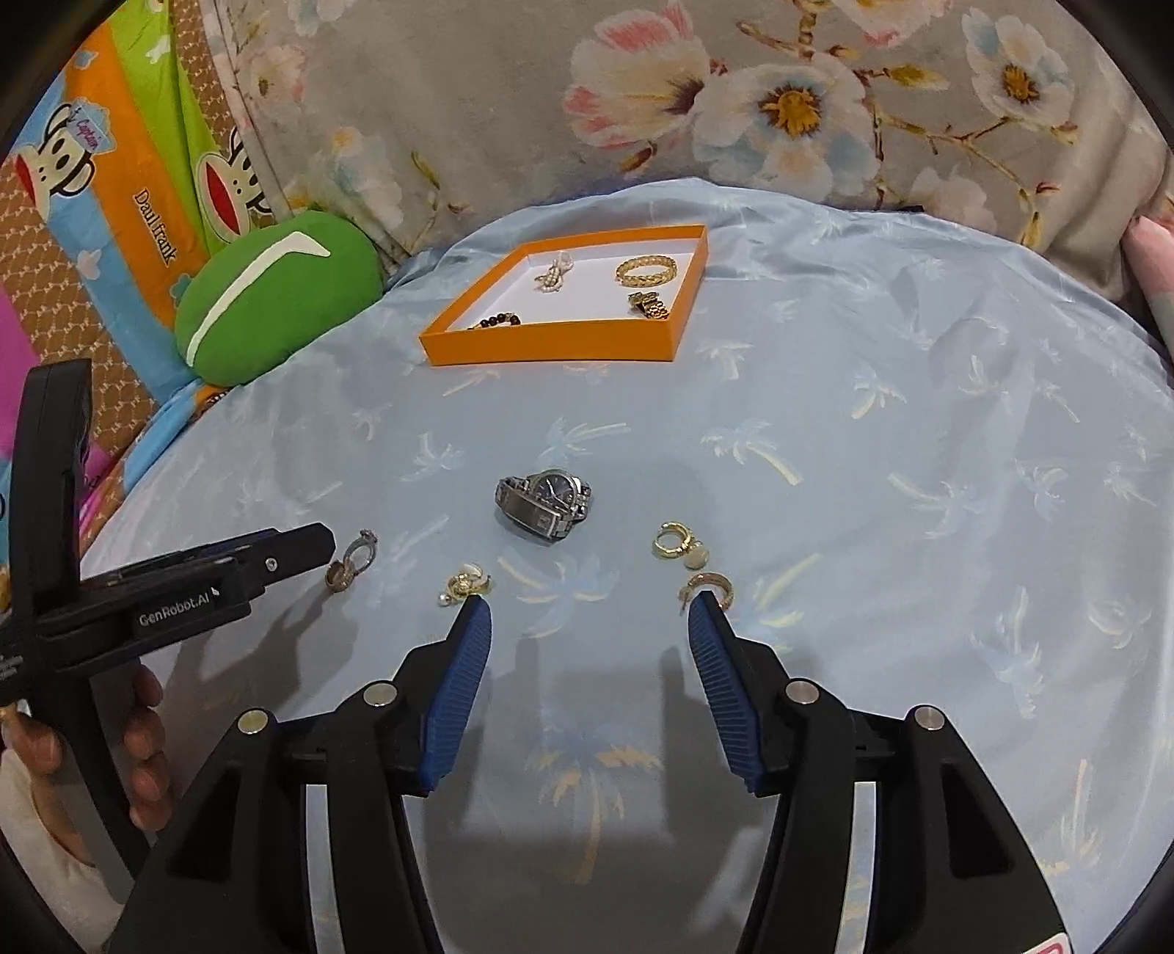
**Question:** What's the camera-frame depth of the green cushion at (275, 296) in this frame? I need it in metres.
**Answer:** 0.483 m

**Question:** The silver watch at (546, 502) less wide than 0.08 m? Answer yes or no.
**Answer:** yes

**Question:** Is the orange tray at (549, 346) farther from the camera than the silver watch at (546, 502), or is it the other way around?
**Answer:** the orange tray

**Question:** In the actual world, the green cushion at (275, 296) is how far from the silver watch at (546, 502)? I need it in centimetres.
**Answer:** 58.6 cm

